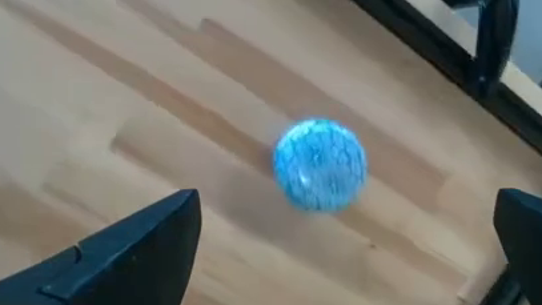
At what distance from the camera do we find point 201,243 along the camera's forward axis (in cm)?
33.6

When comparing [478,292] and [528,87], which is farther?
[478,292]

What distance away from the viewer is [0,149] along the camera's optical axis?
30.4cm

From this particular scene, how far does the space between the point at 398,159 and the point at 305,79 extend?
0.102 metres

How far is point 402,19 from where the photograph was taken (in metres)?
0.310

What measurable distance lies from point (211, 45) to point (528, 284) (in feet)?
0.850

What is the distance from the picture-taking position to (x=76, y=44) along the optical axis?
0.295 m

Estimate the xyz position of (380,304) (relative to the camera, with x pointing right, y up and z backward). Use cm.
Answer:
(9.5, -13.1, -37.0)

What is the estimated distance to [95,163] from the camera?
31.3 cm

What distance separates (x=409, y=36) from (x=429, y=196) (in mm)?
135

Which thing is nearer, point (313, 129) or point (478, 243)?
point (313, 129)

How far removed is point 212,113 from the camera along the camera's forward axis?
31.6 cm

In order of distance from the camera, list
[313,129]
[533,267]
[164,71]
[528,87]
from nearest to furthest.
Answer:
1. [533,267]
2. [313,129]
3. [164,71]
4. [528,87]

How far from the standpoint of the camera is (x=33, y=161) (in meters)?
0.308

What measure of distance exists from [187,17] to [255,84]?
0.065 meters

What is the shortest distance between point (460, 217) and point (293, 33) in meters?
0.213

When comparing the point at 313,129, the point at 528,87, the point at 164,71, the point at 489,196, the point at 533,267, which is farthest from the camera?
the point at 489,196

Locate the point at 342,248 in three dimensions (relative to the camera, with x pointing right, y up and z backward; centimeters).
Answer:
(6.0, -7.8, -35.3)

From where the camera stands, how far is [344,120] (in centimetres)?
33.0

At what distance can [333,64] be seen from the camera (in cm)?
31.9

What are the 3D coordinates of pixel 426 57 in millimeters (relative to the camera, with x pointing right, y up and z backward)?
(123, 75, -326)

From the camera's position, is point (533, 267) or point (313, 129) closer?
point (533, 267)

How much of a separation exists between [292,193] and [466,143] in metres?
0.165
